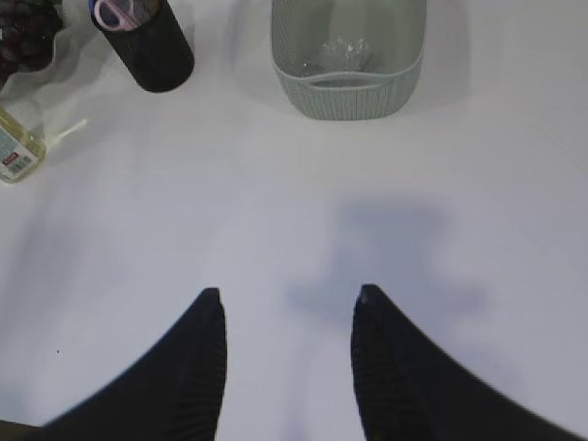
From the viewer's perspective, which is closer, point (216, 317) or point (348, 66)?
point (216, 317)

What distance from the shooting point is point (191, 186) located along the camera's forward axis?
528 millimetres

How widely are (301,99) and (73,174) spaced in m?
0.28

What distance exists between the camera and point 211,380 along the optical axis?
0.10 metres

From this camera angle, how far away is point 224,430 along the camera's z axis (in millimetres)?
433

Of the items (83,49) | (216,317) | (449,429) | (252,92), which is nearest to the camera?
(449,429)

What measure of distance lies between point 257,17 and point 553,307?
0.47 m

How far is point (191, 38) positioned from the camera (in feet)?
1.98

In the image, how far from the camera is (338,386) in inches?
17.04

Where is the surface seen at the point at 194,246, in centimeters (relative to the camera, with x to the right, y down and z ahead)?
(-10.5, 2.7, 50.2)

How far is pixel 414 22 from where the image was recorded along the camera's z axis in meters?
0.52

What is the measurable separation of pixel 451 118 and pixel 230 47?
0.28 m

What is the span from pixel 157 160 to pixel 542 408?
451mm

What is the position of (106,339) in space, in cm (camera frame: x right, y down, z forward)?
(-18.6, 11.9, 47.9)

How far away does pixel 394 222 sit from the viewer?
1.571 ft

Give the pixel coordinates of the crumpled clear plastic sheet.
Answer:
(341, 52)

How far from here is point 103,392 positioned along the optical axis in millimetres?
75

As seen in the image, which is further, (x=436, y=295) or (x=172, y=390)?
(x=436, y=295)
